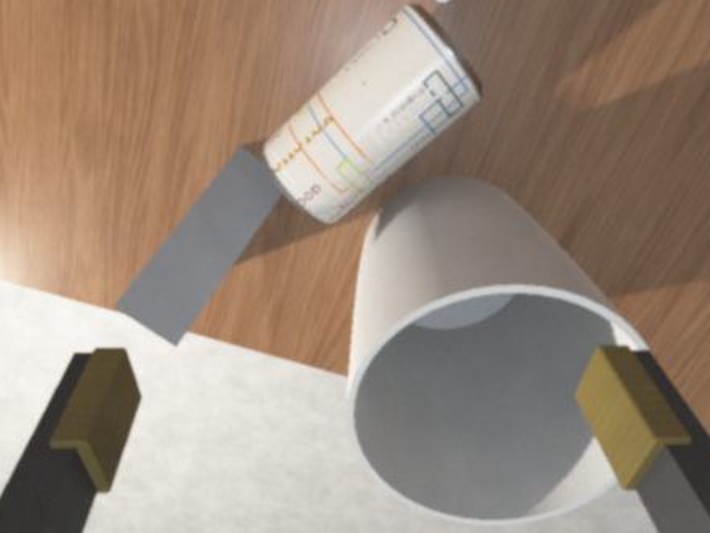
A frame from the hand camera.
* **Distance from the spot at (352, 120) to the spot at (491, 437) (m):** 0.20 meters
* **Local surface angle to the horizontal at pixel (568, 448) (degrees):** 90 deg
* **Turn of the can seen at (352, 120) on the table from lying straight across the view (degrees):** 41 deg
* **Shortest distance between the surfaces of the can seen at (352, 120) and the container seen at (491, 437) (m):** 0.02 meters
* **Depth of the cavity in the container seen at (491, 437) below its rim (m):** 0.17 meters
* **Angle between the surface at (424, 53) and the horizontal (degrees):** 18 deg
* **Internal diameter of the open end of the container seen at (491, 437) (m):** 0.12 meters
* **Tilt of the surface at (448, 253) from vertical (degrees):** 0 deg
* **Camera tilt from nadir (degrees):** 25 deg
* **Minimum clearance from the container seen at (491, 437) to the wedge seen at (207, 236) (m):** 0.07 meters
